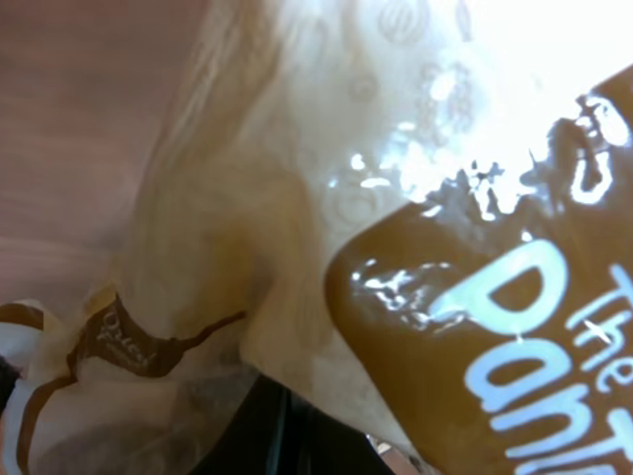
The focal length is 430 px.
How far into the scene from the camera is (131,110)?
0.49m

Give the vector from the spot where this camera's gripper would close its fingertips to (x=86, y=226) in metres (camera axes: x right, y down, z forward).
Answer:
(-0.244, -0.046, 0.356)

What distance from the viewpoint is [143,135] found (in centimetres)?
48.8

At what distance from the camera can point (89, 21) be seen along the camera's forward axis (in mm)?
488

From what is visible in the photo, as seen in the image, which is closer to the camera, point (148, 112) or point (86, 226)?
point (86, 226)

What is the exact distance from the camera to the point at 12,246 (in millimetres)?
424

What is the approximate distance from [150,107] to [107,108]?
4.8 cm

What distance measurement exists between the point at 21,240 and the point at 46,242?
0.076ft

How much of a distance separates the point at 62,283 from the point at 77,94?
21.3cm

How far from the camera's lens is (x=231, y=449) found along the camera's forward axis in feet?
0.20

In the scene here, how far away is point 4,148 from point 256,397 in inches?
19.53

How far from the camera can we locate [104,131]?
0.47m

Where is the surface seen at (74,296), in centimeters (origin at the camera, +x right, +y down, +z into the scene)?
(-25.3, 6.1, 43.5)

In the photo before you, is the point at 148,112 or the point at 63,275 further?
the point at 148,112

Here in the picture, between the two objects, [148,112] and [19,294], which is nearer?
[19,294]

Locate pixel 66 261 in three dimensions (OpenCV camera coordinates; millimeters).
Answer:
(-264, 26, 439)

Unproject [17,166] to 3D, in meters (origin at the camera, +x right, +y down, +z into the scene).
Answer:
(-0.317, -0.075, 0.437)

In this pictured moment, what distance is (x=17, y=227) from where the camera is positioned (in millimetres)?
428

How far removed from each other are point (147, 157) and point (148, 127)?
3.7cm

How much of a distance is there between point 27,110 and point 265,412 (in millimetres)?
515

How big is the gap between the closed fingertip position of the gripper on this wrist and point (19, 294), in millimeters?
440

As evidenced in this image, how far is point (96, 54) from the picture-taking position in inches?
19.11

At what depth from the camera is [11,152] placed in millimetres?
437
